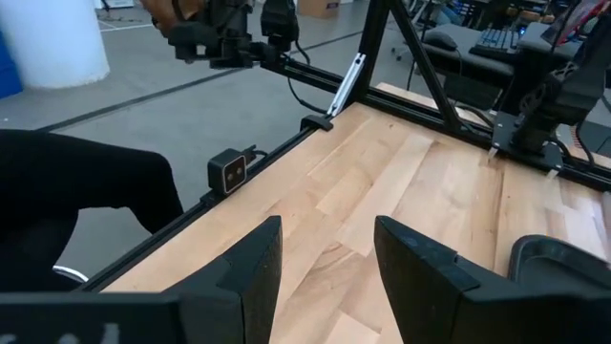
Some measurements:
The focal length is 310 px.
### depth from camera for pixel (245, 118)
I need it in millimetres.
2324 millimetres

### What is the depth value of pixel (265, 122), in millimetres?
2325 millimetres

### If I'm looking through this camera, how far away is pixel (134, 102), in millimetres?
2306 millimetres

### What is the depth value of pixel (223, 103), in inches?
97.4 inches

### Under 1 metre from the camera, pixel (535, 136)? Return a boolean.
True

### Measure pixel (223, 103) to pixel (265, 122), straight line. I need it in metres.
0.424 metres

